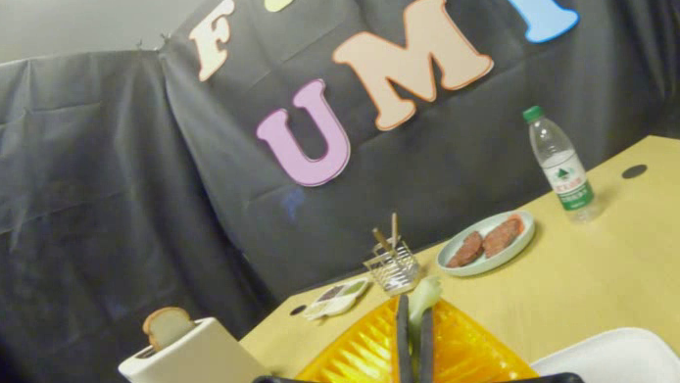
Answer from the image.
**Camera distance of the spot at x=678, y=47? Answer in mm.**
400

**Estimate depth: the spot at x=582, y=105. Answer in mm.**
632

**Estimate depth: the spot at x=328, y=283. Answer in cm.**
105.6

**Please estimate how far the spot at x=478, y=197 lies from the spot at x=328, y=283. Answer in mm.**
591

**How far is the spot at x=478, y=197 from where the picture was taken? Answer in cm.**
82.8

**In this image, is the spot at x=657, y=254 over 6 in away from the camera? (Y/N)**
Y

